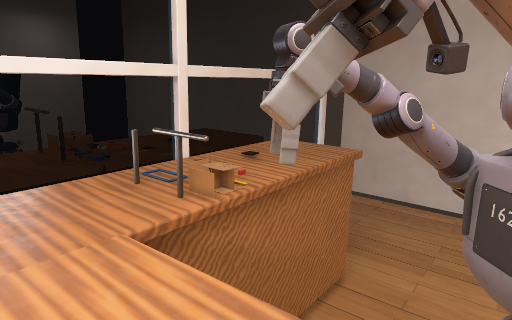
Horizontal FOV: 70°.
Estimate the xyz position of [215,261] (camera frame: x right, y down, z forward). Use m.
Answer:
(-0.153, 0.384, 1.393)

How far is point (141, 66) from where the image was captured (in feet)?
5.68

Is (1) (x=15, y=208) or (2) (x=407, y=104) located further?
(1) (x=15, y=208)

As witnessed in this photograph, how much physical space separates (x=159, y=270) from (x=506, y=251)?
0.70 meters

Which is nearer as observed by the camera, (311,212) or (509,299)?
(509,299)

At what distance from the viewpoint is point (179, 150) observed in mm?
1264

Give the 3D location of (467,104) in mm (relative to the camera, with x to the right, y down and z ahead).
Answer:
(2062, -541, 3589)

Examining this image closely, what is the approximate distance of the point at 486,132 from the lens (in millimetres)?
3529

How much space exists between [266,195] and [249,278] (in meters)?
0.37

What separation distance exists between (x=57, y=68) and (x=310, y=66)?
4.808ft

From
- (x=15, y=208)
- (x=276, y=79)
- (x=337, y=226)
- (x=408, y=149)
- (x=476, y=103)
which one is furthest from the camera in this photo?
(x=408, y=149)

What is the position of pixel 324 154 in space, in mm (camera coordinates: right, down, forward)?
(394, -32, 2115)

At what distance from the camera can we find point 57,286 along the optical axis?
750mm

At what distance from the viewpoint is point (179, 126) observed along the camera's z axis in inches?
77.41

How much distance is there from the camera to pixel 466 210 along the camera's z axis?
2.567 feet

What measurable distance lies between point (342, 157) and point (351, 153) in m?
0.13

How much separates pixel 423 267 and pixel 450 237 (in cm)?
71.5

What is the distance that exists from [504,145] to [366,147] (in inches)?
52.65

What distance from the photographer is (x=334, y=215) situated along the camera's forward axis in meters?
2.20

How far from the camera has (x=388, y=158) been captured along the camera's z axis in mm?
4152

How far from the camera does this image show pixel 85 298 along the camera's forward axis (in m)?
0.71

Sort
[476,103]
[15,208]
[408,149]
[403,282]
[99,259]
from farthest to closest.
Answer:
1. [408,149]
2. [476,103]
3. [403,282]
4. [15,208]
5. [99,259]
